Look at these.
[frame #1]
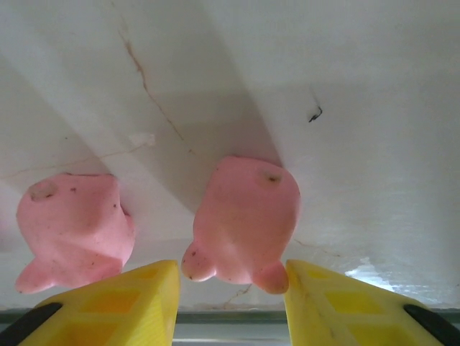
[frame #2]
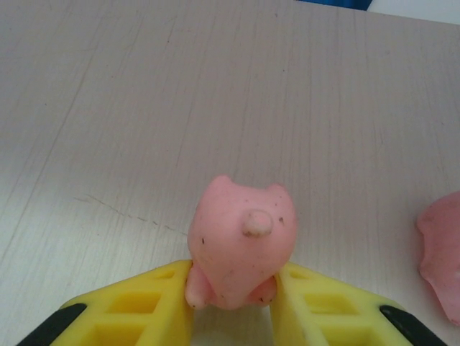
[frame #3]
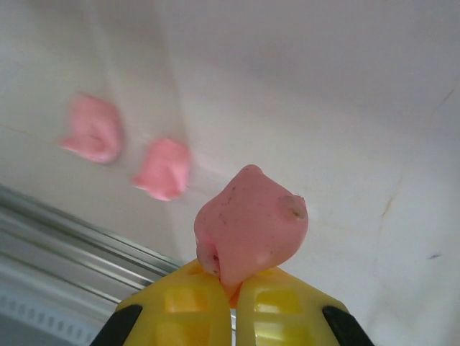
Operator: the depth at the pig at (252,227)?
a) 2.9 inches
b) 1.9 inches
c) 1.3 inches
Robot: a
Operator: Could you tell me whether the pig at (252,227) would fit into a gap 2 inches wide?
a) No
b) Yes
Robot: b
